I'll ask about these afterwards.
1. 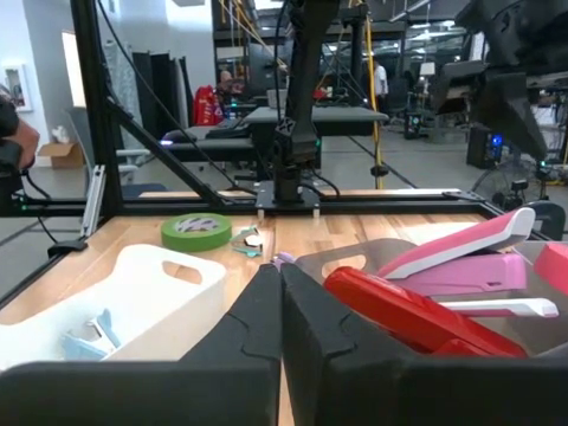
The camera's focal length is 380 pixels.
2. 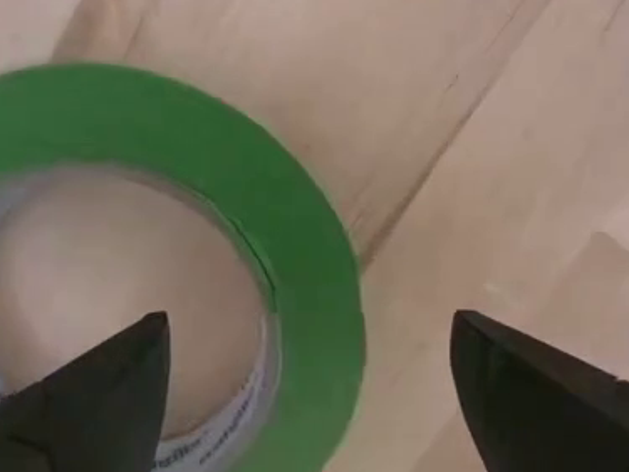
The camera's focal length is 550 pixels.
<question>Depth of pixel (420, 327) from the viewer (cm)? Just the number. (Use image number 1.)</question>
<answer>33</answer>
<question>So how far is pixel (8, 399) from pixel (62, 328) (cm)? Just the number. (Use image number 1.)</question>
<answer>37</answer>
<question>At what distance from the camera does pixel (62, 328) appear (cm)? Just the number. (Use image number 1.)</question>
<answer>34</answer>
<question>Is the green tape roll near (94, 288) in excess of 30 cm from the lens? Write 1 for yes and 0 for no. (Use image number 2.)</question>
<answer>0</answer>
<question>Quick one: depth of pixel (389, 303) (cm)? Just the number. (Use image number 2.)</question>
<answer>14</answer>
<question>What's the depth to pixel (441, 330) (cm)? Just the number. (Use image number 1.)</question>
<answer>32</answer>
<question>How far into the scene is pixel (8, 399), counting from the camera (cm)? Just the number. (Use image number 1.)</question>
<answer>3</answer>
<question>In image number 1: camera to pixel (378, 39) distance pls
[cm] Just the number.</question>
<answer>494</answer>
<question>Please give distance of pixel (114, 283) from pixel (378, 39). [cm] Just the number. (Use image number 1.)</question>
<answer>524</answer>
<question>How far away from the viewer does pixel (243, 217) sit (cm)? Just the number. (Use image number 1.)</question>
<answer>75</answer>
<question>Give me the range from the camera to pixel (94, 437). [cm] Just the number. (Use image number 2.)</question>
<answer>7</answer>
